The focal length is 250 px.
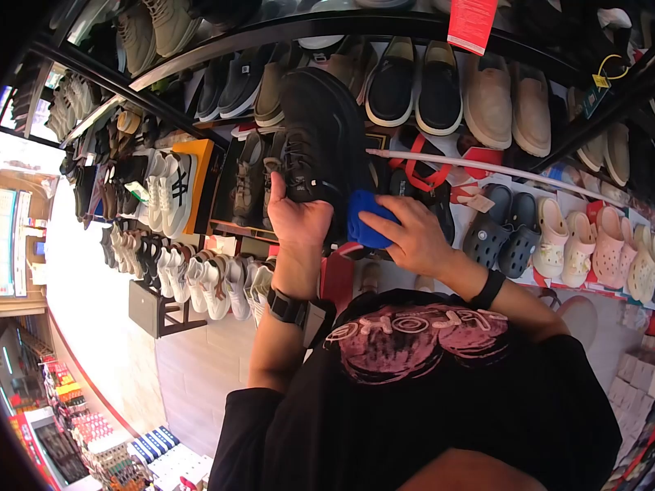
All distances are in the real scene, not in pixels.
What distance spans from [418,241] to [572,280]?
0.678 metres

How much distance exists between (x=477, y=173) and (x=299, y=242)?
20.95 inches

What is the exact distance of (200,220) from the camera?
78.1cm

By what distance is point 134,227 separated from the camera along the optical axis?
117.4cm

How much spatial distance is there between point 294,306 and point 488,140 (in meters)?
0.462

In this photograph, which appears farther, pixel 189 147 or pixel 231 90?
pixel 189 147

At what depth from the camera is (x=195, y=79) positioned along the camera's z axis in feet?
2.167

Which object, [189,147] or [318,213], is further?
[189,147]

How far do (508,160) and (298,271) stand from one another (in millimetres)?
667

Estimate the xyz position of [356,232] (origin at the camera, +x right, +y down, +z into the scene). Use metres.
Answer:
(0.039, -0.018, 0.334)

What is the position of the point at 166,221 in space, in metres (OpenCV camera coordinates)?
(-0.517, -0.078, 0.680)

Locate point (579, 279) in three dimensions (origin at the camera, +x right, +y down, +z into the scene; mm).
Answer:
(791, 105, 486)

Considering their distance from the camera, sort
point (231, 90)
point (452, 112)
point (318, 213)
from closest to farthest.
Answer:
point (318, 213)
point (452, 112)
point (231, 90)

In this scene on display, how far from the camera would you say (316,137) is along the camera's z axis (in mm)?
299

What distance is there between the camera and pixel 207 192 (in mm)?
794

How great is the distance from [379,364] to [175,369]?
82.81 inches

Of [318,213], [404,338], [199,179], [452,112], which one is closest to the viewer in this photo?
[404,338]

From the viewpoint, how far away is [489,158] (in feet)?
1.811

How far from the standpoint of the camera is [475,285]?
0.305 m

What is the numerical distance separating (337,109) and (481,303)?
0.334 meters

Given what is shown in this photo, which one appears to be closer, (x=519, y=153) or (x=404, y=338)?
(x=404, y=338)

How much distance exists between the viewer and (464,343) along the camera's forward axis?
19.9 centimetres

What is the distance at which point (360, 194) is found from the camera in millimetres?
342
